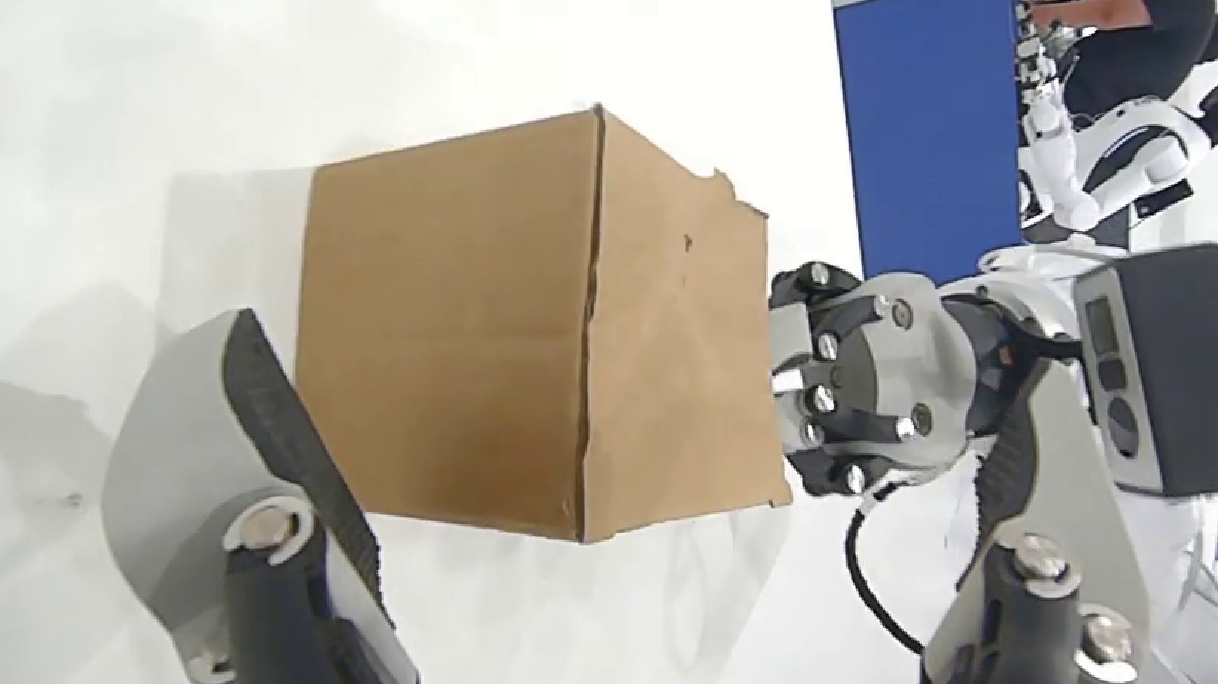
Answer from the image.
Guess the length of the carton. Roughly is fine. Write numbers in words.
eleven centimetres

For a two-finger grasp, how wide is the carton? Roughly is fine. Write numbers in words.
eight centimetres

